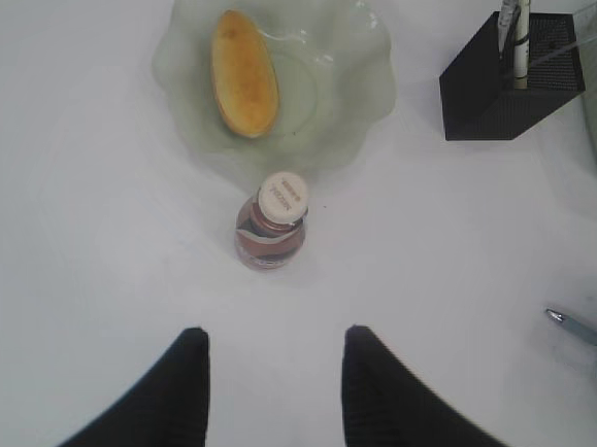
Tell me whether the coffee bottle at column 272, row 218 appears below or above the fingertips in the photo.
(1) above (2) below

(1)

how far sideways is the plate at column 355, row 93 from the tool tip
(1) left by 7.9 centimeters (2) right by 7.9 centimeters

(2)

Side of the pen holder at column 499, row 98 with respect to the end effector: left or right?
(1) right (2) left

(1)

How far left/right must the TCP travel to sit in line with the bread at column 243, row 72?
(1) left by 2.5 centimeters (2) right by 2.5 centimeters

(1)

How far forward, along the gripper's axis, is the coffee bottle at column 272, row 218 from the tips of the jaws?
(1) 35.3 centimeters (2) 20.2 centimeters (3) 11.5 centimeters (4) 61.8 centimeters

(2)

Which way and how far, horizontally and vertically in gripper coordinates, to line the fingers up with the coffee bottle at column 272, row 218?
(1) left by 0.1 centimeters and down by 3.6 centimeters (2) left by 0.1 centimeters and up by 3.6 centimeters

(1)

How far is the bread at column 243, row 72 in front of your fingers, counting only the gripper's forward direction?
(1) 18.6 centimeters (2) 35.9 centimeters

(2)

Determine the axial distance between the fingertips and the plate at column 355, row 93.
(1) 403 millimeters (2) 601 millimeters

(1)

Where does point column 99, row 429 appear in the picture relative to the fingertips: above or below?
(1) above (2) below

(2)

